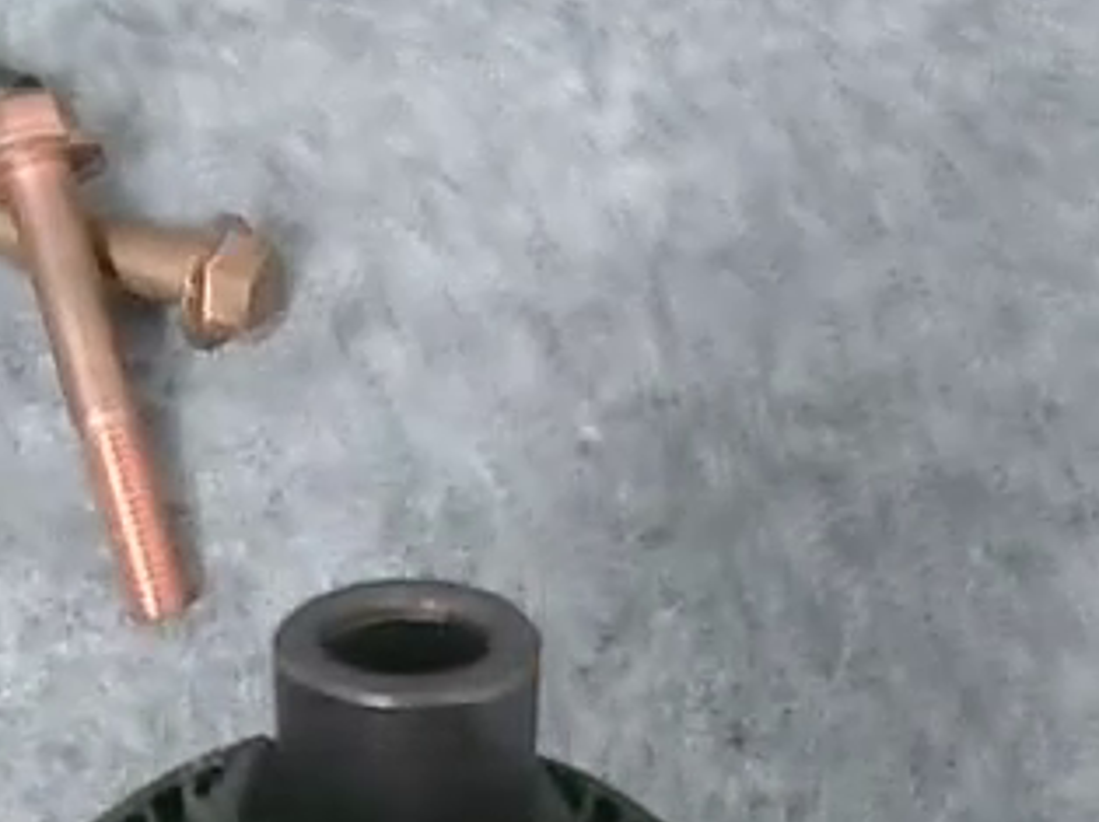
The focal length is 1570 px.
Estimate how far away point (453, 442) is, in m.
0.234
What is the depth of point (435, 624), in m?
0.130
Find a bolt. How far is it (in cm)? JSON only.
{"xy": [22, 148], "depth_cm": 22.4}
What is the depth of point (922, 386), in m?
0.233
